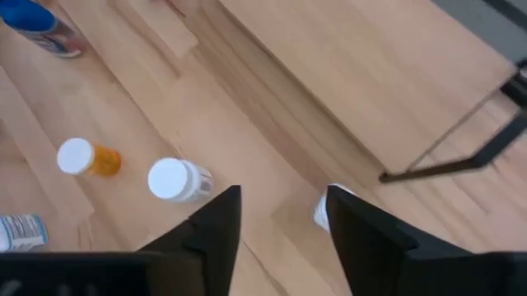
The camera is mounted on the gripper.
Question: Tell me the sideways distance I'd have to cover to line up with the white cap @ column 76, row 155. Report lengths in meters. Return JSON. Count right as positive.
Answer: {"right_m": -0.238}

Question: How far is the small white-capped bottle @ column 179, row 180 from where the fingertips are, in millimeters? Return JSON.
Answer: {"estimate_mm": 193}

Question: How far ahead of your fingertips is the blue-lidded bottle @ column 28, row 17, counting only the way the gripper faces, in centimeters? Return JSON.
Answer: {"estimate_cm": 29.7}

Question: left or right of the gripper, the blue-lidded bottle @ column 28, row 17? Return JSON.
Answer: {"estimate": "left"}

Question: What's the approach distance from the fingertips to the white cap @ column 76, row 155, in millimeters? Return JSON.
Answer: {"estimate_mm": 206}

